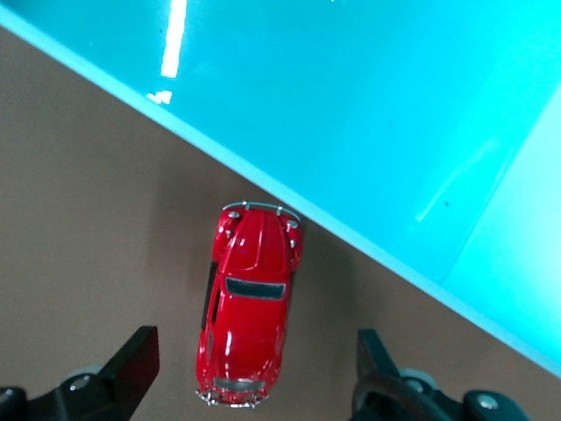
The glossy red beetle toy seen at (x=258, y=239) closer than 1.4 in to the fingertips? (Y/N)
N

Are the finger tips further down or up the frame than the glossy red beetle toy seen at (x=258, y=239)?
down

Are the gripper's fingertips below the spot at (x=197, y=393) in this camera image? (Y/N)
N

